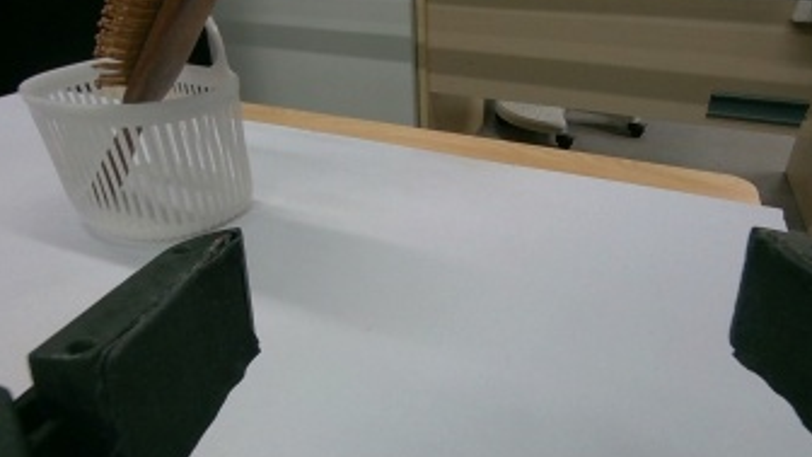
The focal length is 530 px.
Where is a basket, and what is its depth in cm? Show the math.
Position in the image: (151, 160)
Edge pixels: (59, 173), (240, 114)
Span in the image = sqrt((240 - 59)^2 + (173 - 114)^2) = 190 px
Real span: about 11.6 cm
Distance = focal length * real span / span in the image = 530 * 11.6 / 190 = 32.4 cm
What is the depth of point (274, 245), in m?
0.335
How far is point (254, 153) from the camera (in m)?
0.463
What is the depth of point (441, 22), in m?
1.474
